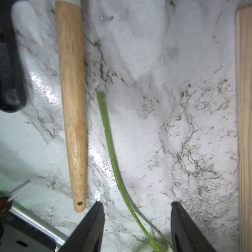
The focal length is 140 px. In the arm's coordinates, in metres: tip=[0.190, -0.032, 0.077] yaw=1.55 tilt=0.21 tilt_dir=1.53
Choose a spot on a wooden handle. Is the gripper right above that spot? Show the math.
Wooden handle: at (73, 109)
Where the gripper would land: (121, 148)
Gap right in the picture ≈ -0.038 m
Gap up in the picture ≈ 0.050 m
Picture right, in the arm's axes = (cos(yaw), sin(yaw)) = (cos(1.55), sin(1.55)) = (0.021, 1.000)
Picture up, in the arm's axes = (-sin(yaw), cos(yaw)) = (-1.000, 0.021)
Move = gap right · picture right + gap up · picture up = -0.038 · (0.021, 1.000) + 0.050 · (-1.000, 0.021) = (-0.051, -0.037) m
New position = tip + move = (0.190, -0.032) + (-0.051, -0.037) = (0.139, -0.069) m
Distance to move = √((-0.051)² + (-0.037)²) = 0.063 m
Lined up (within 0.02 m)? 0.063 ≥ 0.02, so no
